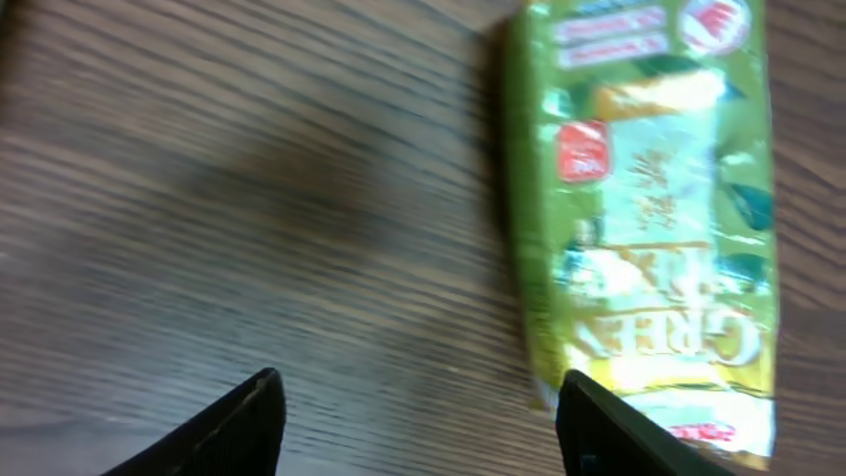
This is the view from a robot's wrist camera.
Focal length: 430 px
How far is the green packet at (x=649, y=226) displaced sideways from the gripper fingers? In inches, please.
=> Right by 2.5 inches
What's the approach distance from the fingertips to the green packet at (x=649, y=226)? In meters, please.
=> Around 0.035 meters
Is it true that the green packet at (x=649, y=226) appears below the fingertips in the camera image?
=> No
